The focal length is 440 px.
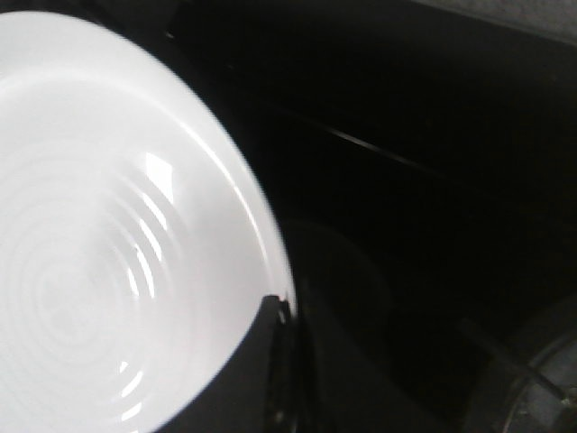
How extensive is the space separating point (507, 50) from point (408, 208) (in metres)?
0.096

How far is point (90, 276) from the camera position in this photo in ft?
0.455

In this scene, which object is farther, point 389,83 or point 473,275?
point 389,83

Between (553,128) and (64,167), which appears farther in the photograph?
(553,128)

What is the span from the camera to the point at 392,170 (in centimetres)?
23.5

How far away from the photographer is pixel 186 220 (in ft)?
0.436

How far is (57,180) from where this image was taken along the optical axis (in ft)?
0.453

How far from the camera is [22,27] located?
128 mm

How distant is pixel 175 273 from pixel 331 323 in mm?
58

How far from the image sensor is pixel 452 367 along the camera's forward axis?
0.206m

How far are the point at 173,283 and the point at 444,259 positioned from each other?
13.9 centimetres

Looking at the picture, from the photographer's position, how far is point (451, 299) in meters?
0.212

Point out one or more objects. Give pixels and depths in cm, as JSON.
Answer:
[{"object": "plate", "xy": [99, 253], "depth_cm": 13.8}]

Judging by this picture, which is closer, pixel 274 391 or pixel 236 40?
pixel 274 391

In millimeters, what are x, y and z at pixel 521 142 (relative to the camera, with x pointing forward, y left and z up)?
(219, -115, 31)

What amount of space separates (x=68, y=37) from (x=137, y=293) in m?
0.077

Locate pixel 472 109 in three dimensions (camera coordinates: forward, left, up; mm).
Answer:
(230, -96, 49)

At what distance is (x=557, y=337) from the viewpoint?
0.189 m
